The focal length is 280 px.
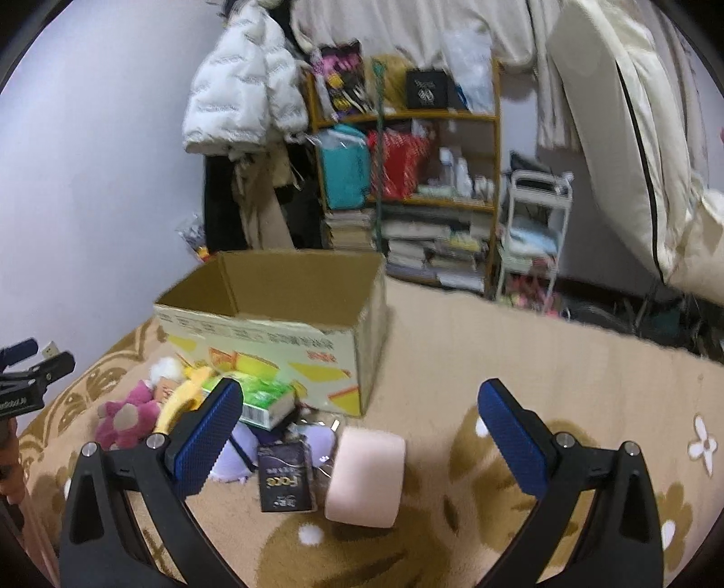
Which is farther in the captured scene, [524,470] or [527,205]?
[527,205]

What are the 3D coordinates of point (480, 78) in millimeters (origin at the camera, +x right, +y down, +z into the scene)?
(391, -723, 627)

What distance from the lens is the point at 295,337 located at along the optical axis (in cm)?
21.5

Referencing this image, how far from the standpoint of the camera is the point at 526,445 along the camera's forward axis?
0.063m

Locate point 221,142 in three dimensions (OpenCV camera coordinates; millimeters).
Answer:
(-434, -497, 696)

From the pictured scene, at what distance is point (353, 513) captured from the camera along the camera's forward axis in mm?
152

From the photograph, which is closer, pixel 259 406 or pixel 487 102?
pixel 259 406

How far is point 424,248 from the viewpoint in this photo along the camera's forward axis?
1.067m

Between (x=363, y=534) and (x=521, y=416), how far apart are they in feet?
0.610

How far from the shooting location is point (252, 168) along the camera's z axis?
0.967m

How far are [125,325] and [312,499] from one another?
1.255 m

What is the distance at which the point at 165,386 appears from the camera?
0.838 feet

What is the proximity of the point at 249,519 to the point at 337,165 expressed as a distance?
3.317 feet

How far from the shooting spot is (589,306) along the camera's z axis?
911 millimetres

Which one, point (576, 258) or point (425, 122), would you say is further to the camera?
point (576, 258)

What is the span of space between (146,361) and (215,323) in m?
0.263

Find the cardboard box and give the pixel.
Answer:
[272,317]

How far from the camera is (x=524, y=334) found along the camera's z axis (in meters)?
0.343
